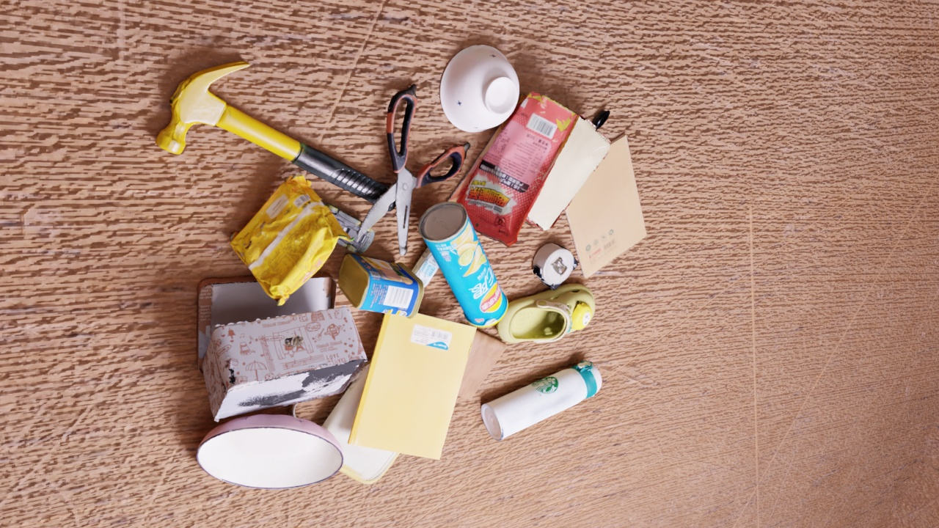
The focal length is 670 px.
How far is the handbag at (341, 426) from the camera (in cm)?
99.9
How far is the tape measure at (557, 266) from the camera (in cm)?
110.0
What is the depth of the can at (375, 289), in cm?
90.8
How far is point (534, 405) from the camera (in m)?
1.147
